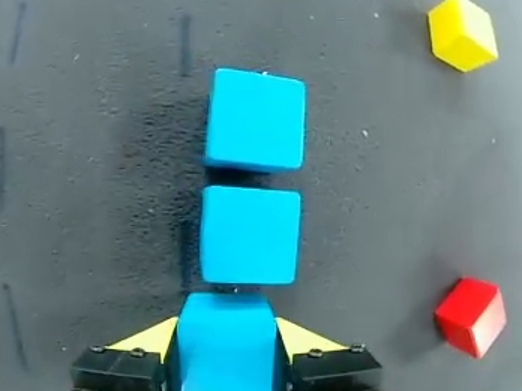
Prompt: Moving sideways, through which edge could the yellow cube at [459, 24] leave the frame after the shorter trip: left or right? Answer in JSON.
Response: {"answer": "right"}

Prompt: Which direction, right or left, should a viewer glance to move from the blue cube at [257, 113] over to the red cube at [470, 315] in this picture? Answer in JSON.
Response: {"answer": "right"}

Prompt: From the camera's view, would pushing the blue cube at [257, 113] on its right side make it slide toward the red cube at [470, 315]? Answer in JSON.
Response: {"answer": "no"}

